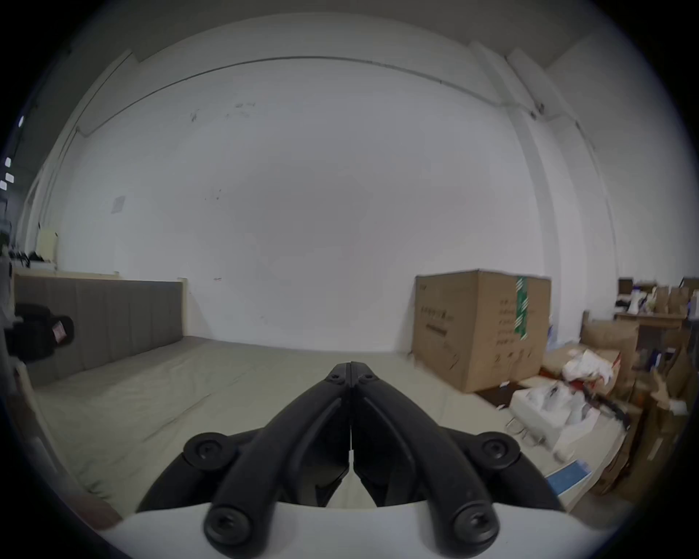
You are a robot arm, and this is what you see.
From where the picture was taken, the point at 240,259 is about 1.17 m away.
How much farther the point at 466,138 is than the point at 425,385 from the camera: 0.59 m.
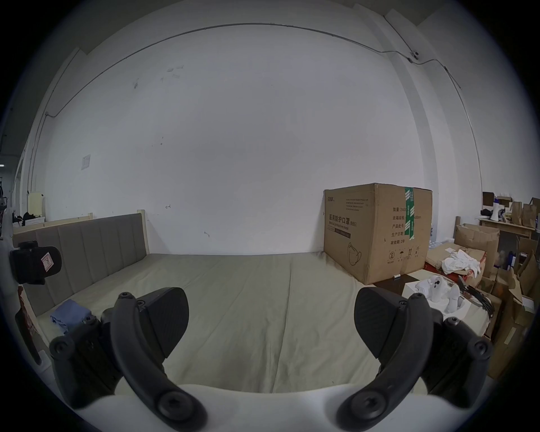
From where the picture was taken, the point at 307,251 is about 1.25 m away.
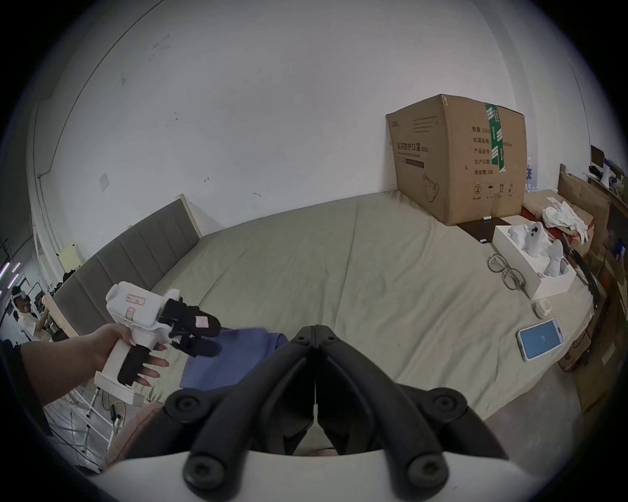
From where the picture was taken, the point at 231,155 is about 1.04 m away.
